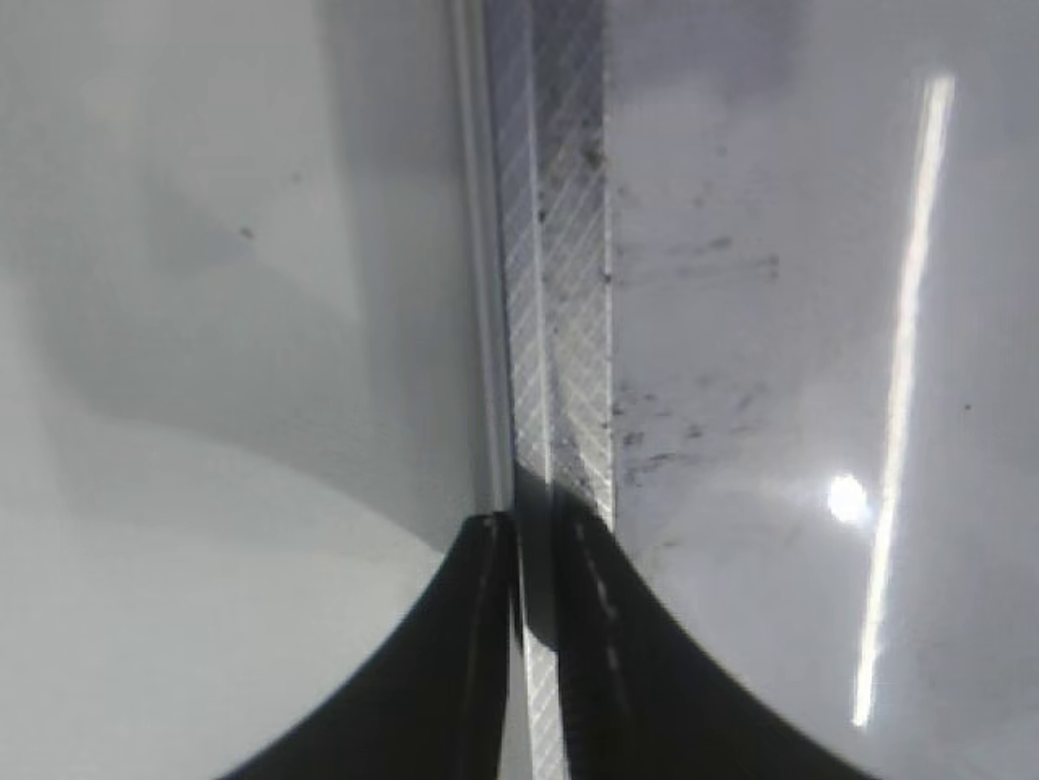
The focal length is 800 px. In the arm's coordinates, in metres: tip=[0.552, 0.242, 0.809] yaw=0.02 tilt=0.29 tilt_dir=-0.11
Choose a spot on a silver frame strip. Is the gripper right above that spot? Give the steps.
Silver frame strip: at (560, 293)
Where the gripper would land: (535, 574)
Offset right in the picture ≈ 0.005 m
Offset up in the picture ≈ 0.043 m
Picture right, in the arm's axes = (cos(yaw), sin(yaw)) = (cos(0.02), sin(0.02)) = (1.000, 0.020)
Picture up, in the arm's axes = (-sin(yaw), cos(yaw)) = (-0.020, 1.000)
Move = offset right × picture right + offset up × picture up = 0.005 × (1.000, 0.020) + 0.043 × (-0.020, 1.000) = (0.004, 0.043) m
Goal = tip + move = (0.552, 0.242) + (0.004, 0.043) = (0.556, 0.285) m
Distance to move = √(0.004² + 0.043²) = 0.043 m
Lined up (within 0.02 m)? 0.043 ≥ 0.02, so no
